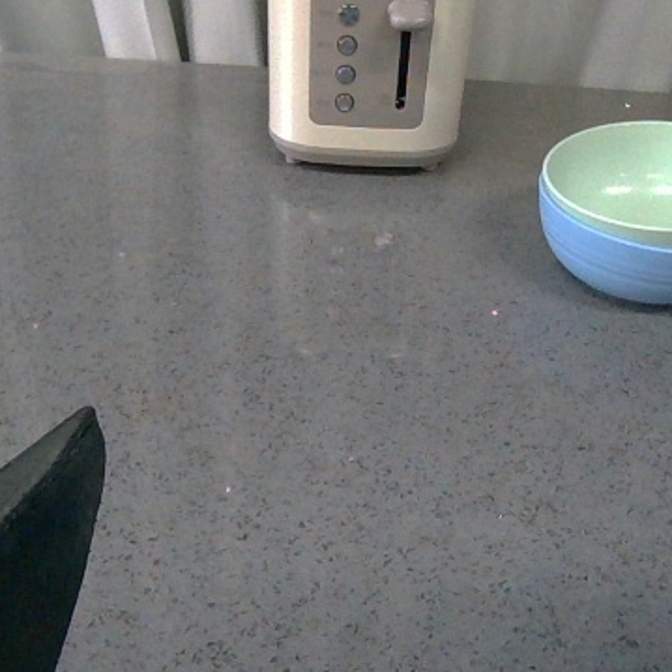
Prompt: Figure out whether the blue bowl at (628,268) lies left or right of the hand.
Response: right

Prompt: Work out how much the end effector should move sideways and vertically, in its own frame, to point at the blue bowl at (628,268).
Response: 6 inches right and 5 inches down

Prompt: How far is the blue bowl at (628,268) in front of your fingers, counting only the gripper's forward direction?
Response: 11 inches

